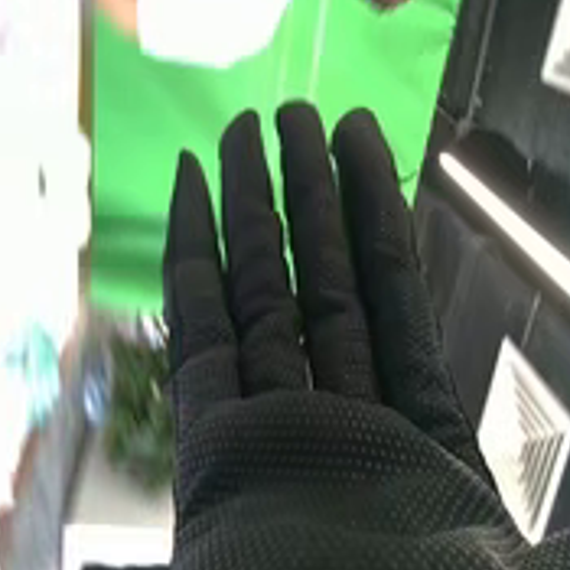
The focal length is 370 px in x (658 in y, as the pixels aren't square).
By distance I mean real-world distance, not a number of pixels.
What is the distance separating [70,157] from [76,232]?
3.6cm

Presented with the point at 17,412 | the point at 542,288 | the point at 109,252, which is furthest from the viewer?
the point at 542,288

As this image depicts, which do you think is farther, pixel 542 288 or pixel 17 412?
pixel 542 288

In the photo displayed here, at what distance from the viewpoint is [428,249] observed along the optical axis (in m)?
2.678

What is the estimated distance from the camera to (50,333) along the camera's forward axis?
307 mm

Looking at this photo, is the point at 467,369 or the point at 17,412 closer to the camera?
the point at 17,412

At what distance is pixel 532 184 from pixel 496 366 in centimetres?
63.1

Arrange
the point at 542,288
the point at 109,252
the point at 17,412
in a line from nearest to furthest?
the point at 17,412 < the point at 109,252 < the point at 542,288

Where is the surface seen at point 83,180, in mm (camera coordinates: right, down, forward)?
(-171, -50, 313)

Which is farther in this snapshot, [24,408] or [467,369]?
[467,369]

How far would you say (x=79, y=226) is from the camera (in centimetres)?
31.7

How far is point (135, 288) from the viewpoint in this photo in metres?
1.429

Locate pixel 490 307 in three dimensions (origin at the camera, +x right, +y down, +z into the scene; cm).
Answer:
(123.9, 7.8, 217.8)

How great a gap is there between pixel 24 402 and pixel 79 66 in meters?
0.194

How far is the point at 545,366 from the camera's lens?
1863 millimetres

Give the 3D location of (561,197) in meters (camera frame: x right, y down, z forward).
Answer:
(1.495, -0.267, 1.916)

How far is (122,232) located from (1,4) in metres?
1.237

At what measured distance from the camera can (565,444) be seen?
68.58 inches

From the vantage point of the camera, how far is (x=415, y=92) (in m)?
1.346

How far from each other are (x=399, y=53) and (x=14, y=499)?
4.268 ft

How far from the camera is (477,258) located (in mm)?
2292

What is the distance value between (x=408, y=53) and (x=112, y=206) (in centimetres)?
112.8

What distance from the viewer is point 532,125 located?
79.25 inches
